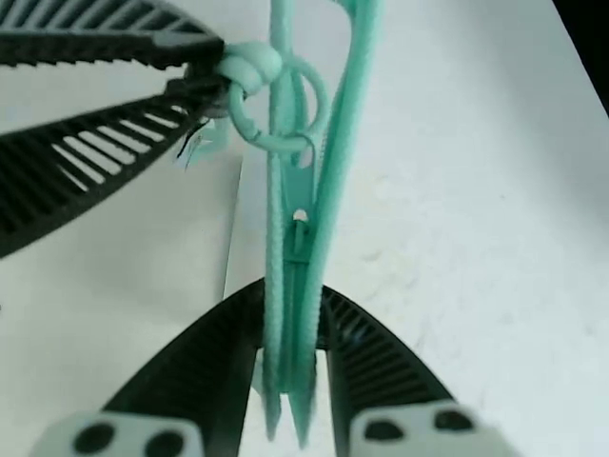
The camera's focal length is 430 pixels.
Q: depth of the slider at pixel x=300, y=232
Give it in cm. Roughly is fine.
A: It's roughly 13 centimeters from the lens.
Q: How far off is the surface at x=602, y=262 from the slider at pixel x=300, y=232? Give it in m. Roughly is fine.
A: I get 0.36 meters.
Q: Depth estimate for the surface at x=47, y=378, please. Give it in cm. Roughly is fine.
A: Depth: 27 centimeters.
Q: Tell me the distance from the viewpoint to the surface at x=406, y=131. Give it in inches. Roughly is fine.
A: Depth: 13 inches.
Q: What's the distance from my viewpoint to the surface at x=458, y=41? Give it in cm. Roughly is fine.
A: Maybe 35 centimeters.
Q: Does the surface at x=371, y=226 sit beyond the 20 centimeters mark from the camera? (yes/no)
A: yes
